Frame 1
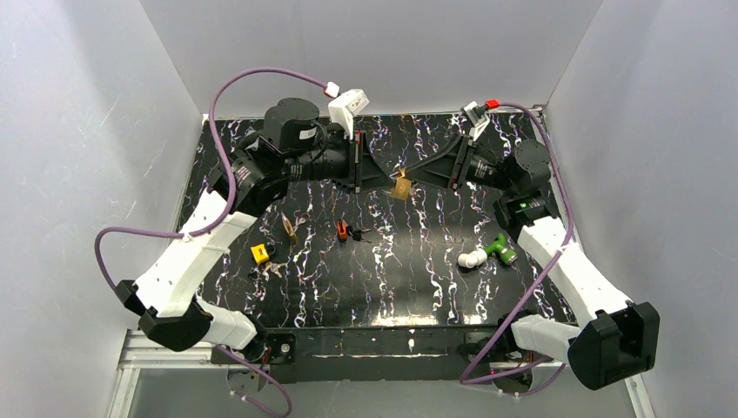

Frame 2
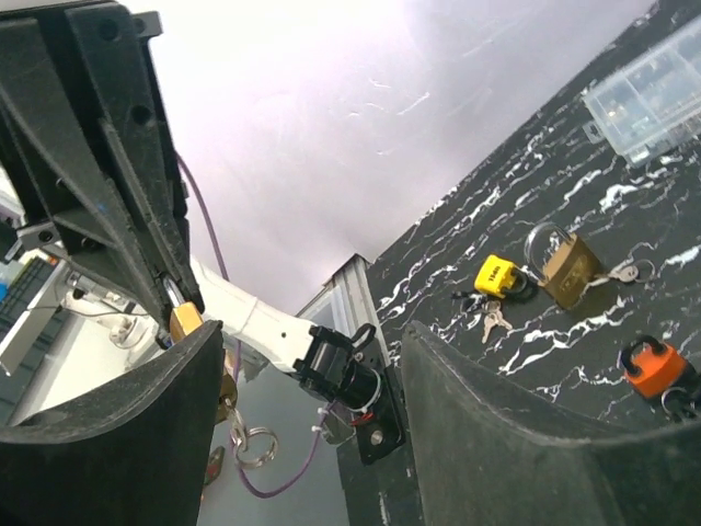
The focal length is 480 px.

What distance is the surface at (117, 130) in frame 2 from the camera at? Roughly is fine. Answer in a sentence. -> The surface at (117, 130) in frame 2 lies at roughly 18 cm from the camera.
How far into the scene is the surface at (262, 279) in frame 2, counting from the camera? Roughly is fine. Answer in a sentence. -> The camera sees the surface at (262, 279) in frame 2 at a depth of 93 cm.
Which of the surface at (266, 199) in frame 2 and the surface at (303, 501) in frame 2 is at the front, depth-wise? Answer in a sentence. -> In the comparison between the surface at (266, 199) in frame 2 and the surface at (303, 501) in frame 2, the closer to the camera is the surface at (303, 501) in frame 2.
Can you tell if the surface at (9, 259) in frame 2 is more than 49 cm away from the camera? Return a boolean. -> true
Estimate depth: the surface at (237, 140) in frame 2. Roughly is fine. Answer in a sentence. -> The camera sees the surface at (237, 140) in frame 2 at a depth of 77 cm.
